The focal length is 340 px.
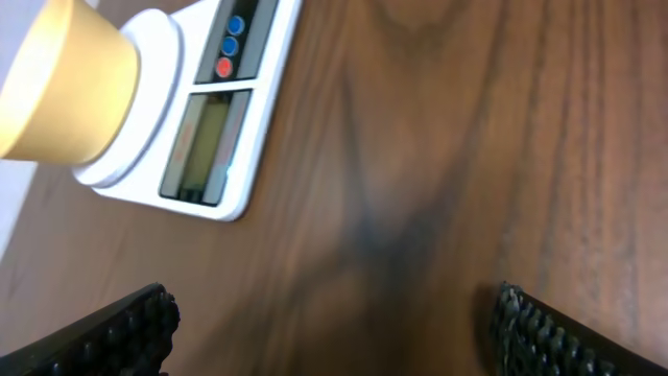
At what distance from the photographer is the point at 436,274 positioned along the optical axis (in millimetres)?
118

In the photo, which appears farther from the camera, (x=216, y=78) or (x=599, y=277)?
(x=216, y=78)

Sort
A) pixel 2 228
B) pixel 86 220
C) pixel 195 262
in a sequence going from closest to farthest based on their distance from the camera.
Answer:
1. pixel 195 262
2. pixel 86 220
3. pixel 2 228

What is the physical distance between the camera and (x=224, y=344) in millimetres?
166

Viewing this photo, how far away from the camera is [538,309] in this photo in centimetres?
8.0

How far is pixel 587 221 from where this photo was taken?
9.7 cm

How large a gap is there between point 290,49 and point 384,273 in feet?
0.471

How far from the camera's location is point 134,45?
0.243 metres

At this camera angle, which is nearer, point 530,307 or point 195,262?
point 530,307

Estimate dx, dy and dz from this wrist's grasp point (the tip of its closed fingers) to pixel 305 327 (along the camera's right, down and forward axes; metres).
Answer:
(-0.012, 0.025, 0.047)

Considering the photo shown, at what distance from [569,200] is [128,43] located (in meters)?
0.270

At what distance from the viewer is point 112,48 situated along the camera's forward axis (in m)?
0.211

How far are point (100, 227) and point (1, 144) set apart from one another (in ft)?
0.302

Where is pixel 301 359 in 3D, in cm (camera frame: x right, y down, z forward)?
(-1.5, 7.1, 13.9)

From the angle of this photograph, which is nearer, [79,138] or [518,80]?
[518,80]

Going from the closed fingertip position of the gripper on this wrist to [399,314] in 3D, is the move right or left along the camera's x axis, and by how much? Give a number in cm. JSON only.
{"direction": "right", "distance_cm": 2.3}

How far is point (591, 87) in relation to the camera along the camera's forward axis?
10.6cm

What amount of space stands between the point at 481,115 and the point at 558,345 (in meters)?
0.079

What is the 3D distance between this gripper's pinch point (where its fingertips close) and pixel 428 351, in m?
0.041

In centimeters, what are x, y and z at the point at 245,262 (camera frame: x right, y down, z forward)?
(-4.7, 3.8, 17.4)

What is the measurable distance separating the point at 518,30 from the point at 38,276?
1.536ft

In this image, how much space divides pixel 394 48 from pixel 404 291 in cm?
10.7

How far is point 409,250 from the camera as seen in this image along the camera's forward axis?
0.126 metres

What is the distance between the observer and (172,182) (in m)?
0.198

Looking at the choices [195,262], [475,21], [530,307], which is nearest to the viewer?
[530,307]

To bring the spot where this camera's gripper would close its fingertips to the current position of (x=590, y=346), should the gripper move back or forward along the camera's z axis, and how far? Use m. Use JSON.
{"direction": "back", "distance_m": 0.031}

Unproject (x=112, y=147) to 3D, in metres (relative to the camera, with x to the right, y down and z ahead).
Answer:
(-0.151, -0.027, 0.226)
